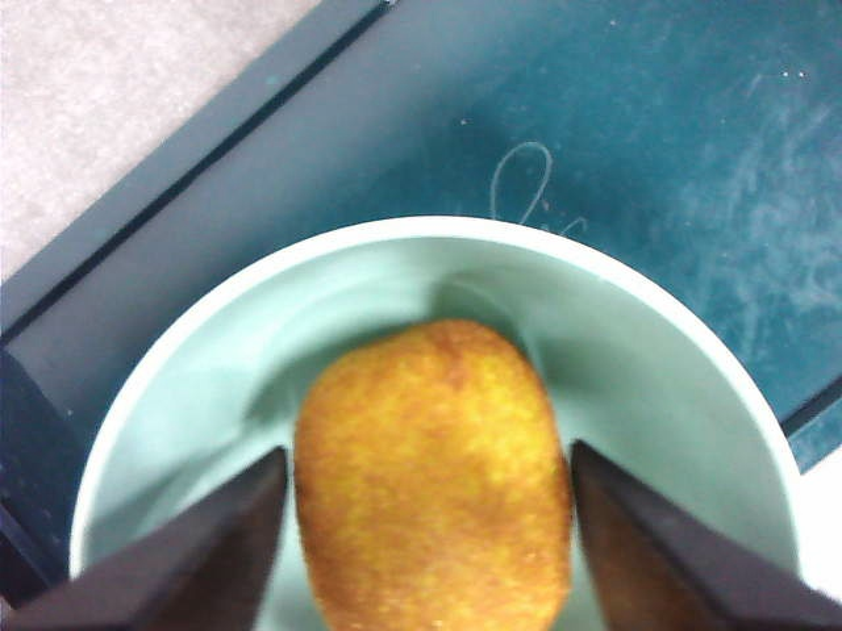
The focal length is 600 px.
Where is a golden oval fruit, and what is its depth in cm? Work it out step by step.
Position in the image: (434, 480)
Edge pixels: (295, 475), (567, 475)
Span in pixels = 567 - 295 = 272 px
Physical span ≈ 5.1 cm
Distance from the camera = focal length × physical span / span in pixels = 600 × 5.1 / 272 = 11.2 cm
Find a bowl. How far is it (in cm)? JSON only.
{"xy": [658, 356], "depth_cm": 10.8}
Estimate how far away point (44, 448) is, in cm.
16.2
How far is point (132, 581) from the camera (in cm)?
7.6
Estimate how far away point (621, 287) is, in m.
0.096
